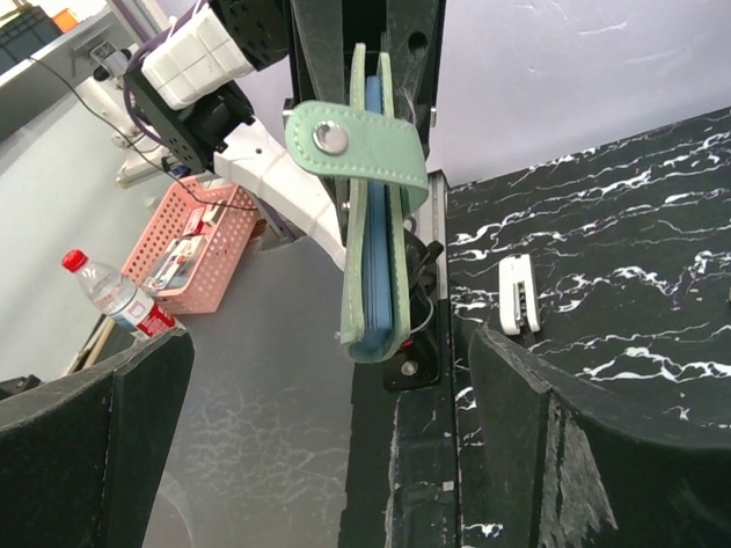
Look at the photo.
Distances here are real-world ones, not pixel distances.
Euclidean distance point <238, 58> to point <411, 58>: 27 cm.
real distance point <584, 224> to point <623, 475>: 63 cm.
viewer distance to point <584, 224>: 64 cm.
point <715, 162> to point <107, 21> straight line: 91 cm.
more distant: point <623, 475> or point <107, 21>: Point <107, 21>.
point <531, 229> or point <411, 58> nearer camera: Point <411, 58>.
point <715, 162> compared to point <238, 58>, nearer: Point <238, 58>.
